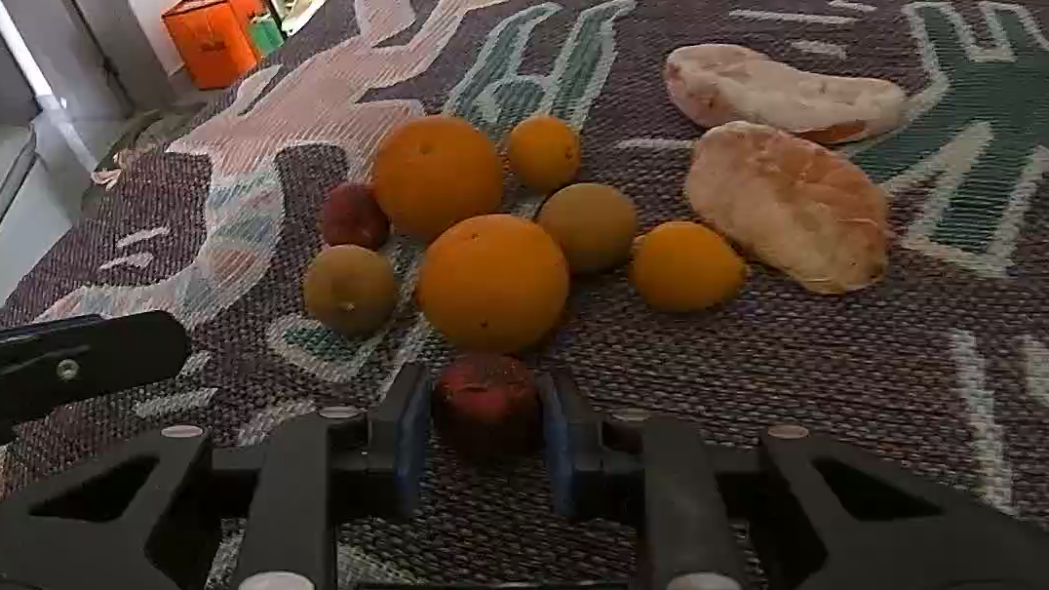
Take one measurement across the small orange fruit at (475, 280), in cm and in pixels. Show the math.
Actual size: about 3.8 cm
Endpoints: (419, 276), (568, 289)
Apparent size = sqrt((568 - 419)^2 + (289 - 276)^2) = 150 px
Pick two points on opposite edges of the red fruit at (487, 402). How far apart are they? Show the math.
Actual size: about 2.5 cm
Endpoints: (487, 353), (487, 460)
Apparent size = 460 - 353 = 107 px
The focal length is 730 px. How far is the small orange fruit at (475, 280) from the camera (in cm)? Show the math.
Depth = focal length * actual size / apparent size = 730 * 3.8 / 150 = 18.5 cm
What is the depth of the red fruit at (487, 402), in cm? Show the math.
Depth = focal length * actual size / apparent size = 730 * 2.5 / 107 = 17.1 cm
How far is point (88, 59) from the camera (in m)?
2.574
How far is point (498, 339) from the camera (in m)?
0.179
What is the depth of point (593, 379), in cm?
17.4
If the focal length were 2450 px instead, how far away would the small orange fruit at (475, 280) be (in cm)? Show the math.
Depth = focal length * actual size / apparent size = 2450 * 3.8 / 150 = 62.1 cm
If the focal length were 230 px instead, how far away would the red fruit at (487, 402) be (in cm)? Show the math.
Depth = focal length * actual size / apparent size = 230 * 2.5 / 107 = 5.4 cm
